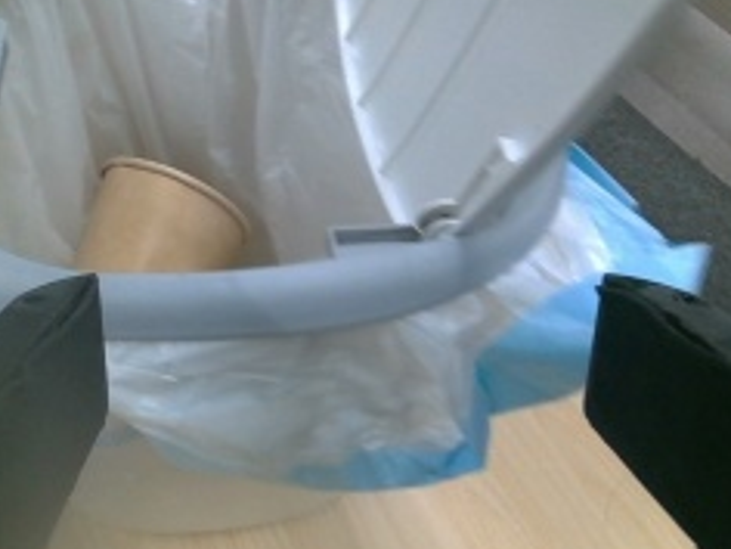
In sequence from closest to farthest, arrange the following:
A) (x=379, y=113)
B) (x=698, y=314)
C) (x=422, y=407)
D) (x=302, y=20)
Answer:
1. (x=698, y=314)
2. (x=422, y=407)
3. (x=379, y=113)
4. (x=302, y=20)

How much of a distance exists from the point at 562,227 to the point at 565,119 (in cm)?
5.3

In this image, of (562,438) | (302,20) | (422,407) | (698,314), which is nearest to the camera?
(698,314)

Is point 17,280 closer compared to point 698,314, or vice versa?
point 698,314

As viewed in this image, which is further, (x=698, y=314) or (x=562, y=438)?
(x=562, y=438)

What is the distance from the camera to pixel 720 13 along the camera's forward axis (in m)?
1.533

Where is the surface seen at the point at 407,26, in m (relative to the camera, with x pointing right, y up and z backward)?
(0.012, 0.075, -0.205)

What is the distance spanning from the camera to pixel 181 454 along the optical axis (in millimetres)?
170

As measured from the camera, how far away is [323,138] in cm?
27.8

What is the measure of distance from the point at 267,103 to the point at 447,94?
128 mm

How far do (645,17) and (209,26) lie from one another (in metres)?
0.198

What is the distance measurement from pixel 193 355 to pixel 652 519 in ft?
1.134

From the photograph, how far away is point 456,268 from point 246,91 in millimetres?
165

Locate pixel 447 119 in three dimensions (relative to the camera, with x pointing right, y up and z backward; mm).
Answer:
(21, 40, -179)

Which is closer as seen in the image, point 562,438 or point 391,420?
point 391,420

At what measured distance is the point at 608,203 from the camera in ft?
0.621

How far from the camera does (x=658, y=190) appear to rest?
1.568m

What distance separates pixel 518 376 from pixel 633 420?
0.071m

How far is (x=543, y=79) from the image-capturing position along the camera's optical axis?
0.467 feet

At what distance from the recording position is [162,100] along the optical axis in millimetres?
290

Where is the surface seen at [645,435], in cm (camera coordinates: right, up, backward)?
(3.5, -2.0, -8.8)

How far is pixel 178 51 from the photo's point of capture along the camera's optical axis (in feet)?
0.900

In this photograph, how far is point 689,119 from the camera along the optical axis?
174.0 cm
